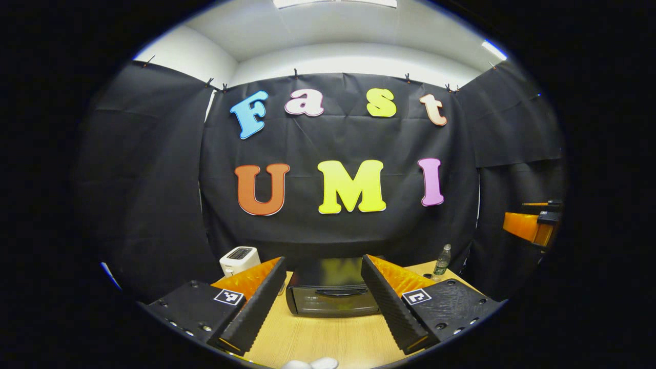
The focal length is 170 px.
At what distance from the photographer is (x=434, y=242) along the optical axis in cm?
75.8

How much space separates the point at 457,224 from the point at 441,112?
816 mm

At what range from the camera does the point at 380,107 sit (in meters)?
0.80

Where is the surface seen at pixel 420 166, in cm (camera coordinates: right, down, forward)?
(49.8, -13.5, 75.3)

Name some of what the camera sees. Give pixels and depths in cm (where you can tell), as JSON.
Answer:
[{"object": "wooden table", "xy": [328, 338]}, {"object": "black electric oven", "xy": [328, 297], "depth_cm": 34.0}, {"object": "white toaster", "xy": [239, 258], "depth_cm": 54.8}, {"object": "plastic bottle", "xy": [442, 259], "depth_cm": 45.9}]

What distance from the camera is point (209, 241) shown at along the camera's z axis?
2.459 ft

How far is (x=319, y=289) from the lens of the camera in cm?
34.8

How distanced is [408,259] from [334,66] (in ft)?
4.92

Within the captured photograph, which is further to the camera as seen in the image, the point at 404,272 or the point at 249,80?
the point at 249,80

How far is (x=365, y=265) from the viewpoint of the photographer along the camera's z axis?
5.16 inches

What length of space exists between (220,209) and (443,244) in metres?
1.32

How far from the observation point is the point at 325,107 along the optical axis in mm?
800

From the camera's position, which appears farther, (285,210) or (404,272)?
(285,210)

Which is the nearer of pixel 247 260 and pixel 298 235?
pixel 247 260

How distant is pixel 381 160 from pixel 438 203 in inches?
16.98

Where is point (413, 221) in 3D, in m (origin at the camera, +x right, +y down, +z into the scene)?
(0.453, 0.194, 0.747)

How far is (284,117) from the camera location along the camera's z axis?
0.79m

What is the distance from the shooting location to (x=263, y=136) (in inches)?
31.26
